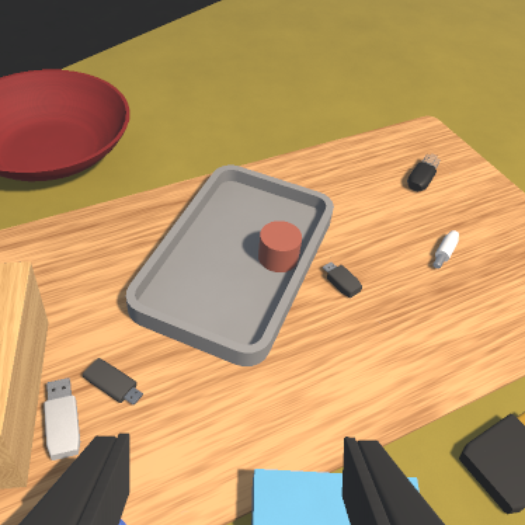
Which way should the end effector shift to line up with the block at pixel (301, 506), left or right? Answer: Going by the photo, right.
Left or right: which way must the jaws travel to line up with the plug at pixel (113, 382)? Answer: Left.
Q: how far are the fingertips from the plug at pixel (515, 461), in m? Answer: The gap is 0.24 m.
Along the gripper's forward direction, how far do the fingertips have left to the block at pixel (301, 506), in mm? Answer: It's 143 mm.
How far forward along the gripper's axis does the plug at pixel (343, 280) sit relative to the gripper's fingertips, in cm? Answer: 26 cm ahead.
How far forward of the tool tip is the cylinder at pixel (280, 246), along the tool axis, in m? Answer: I'd say 0.26 m.
